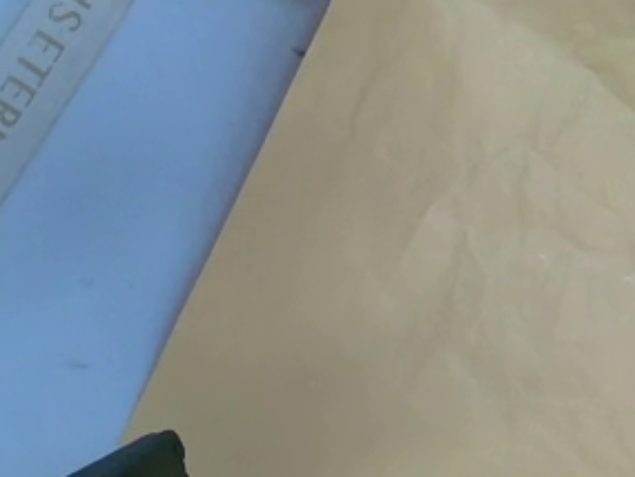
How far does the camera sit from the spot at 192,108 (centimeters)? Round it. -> 29
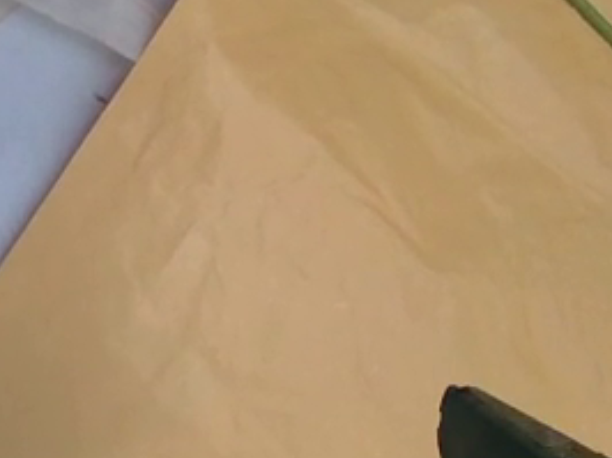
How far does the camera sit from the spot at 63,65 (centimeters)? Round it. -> 35
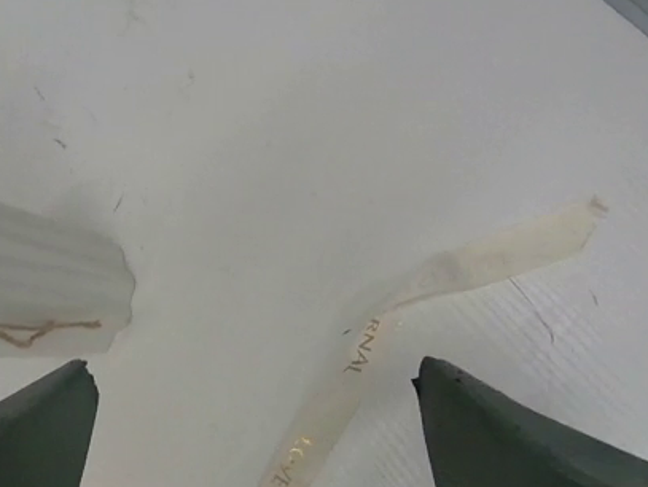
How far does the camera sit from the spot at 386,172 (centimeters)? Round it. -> 37
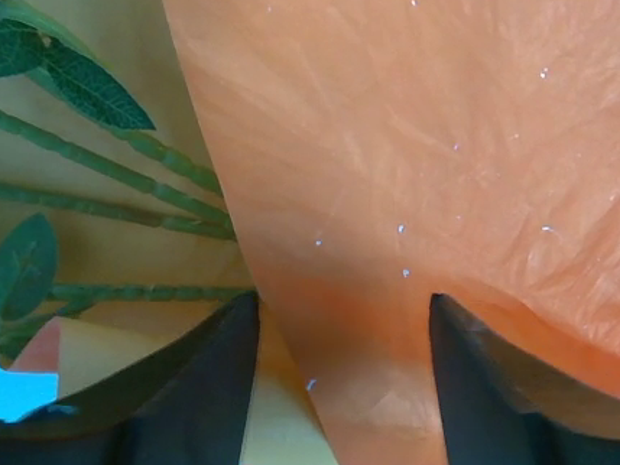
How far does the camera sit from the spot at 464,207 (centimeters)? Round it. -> 19
